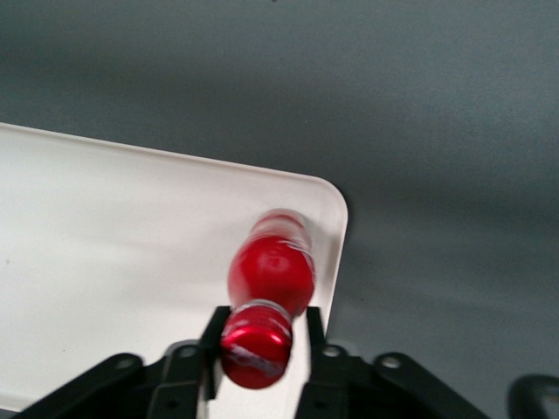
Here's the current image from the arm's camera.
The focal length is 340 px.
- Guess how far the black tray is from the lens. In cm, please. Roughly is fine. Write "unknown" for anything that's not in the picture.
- unknown
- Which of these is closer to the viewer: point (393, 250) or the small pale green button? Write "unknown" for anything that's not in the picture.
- unknown
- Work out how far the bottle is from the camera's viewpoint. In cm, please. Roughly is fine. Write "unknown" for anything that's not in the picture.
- 18 cm
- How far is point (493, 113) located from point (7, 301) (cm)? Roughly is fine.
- 48 cm
